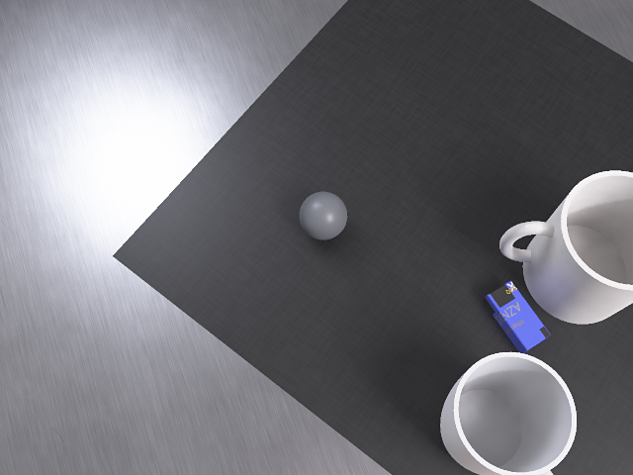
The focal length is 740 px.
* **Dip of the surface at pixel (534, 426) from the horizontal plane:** 82 degrees
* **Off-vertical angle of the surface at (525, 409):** 9 degrees
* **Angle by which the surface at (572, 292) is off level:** 89 degrees
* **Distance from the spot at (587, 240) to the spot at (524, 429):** 17 cm
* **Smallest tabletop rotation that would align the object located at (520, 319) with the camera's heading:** 35 degrees
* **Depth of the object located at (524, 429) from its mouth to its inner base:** 9 cm
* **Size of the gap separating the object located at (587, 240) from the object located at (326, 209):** 12 cm
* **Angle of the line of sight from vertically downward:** 21 degrees
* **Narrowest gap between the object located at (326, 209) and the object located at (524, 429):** 15 cm
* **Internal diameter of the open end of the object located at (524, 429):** 7 cm
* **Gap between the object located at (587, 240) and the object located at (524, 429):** 7 cm
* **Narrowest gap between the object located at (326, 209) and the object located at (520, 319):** 13 cm
